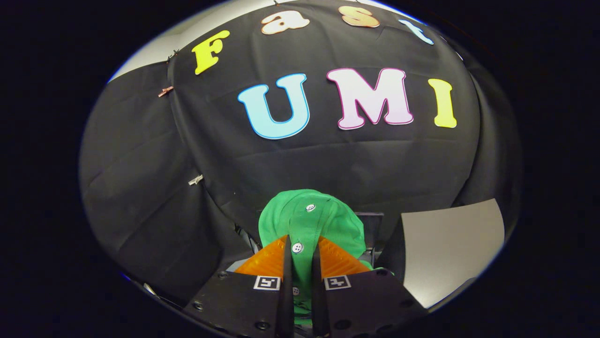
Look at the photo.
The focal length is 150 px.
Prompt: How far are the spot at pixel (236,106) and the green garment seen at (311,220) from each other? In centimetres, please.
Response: 71.0

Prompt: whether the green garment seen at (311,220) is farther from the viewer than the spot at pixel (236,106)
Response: no

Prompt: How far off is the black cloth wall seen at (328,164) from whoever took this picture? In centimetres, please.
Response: 71.3

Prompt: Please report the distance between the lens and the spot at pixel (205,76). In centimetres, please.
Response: 51.4

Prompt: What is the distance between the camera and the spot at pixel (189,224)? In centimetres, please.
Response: 72.6

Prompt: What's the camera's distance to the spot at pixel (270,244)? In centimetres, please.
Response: 11.9

